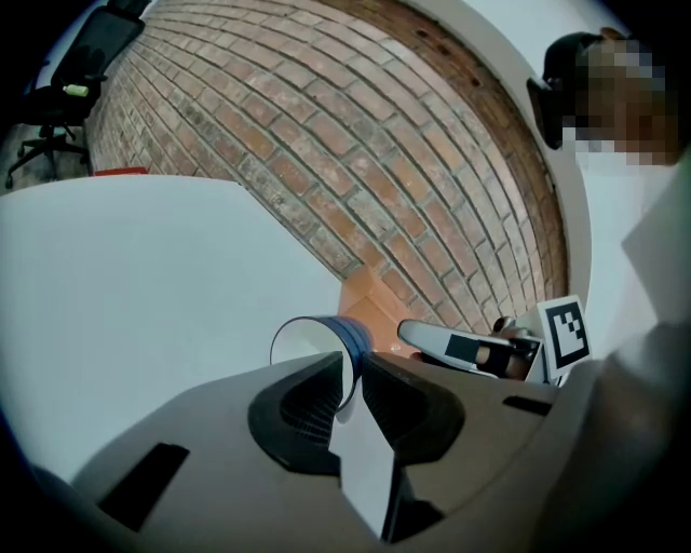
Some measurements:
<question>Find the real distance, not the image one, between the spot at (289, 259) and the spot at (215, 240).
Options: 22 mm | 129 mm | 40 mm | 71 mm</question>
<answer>129 mm</answer>
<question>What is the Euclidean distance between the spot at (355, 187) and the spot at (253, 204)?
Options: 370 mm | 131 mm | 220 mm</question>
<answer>220 mm</answer>
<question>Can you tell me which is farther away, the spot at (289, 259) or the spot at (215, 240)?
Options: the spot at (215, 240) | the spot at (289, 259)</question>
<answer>the spot at (289, 259)</answer>
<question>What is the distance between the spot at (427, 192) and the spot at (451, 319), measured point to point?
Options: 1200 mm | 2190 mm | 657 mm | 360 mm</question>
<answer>360 mm</answer>
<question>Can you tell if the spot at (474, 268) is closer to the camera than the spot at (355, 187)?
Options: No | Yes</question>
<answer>No</answer>
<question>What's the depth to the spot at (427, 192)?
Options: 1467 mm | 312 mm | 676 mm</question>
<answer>312 mm</answer>
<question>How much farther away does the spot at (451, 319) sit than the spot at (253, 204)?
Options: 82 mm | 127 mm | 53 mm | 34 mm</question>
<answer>127 mm</answer>
